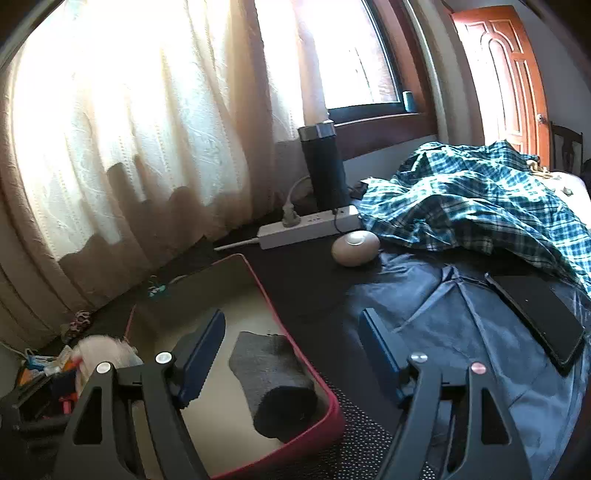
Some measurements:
Prompt: Roughly how far is point (138, 314) from the power strip seen at (310, 227) in the actual scene in mm?
Response: ~305 mm

Prompt: Along the viewing direction, how far away is the power strip seen at (310, 227) in mm?
Response: ~389 mm

Prompt: What's the camera's distance to the grey rolled sock seen at (273, 384) in mm?
Response: ~124 mm

Prompt: Depth of point (341, 255) from the viewer in mm?
Response: ~300 mm

Prompt: How far from the camera would you say the red-rimmed box seen at (332, 413) is in mm?
Response: ~102 mm

Prompt: The red-rimmed box seen at (332, 413) is how far from the grey rolled sock seen at (273, 384) in mm?
Response: ~41 mm

Prompt: Can you tell how far point (477, 175) is from the camera in mm?
Response: ~333 mm

Prompt: Compute the depth of point (199, 355) in camera coordinates. Measure in mm.
Response: ~81 mm

